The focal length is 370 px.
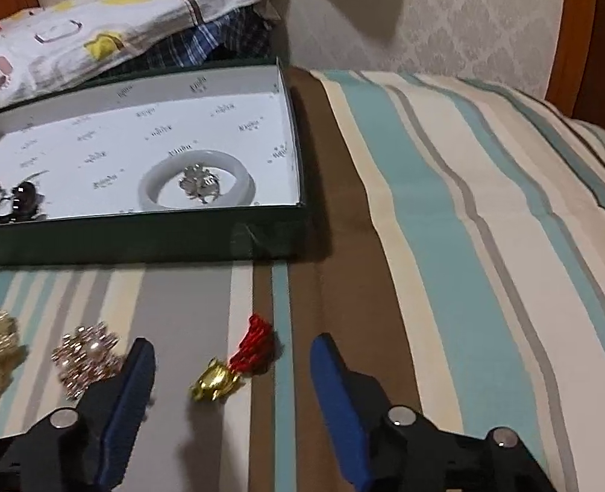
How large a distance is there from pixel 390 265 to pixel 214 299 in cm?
8.8

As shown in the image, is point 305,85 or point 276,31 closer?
point 305,85

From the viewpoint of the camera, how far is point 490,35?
22.91 inches

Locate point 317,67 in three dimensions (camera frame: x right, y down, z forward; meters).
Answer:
(0.056, -0.471, 0.905)

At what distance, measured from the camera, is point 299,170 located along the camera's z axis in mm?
187

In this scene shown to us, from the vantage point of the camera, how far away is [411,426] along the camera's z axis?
7.5 centimetres

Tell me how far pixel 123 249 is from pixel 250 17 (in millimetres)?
869

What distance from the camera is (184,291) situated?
16.9 cm

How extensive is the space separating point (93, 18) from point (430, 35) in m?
0.762

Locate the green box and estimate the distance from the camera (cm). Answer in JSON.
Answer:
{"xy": [97, 248], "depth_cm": 16.8}

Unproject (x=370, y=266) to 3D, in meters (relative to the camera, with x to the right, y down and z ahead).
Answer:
(0.034, 0.010, 0.182)

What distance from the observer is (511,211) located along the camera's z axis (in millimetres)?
219

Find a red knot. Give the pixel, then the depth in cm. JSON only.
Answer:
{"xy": [253, 346], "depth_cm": 13.9}

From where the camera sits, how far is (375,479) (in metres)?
0.064

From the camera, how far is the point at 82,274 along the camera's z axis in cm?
17.3

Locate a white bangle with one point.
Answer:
[155, 192]

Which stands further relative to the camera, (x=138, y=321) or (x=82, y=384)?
(x=138, y=321)

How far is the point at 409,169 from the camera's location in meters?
0.243

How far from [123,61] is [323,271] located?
0.725 meters
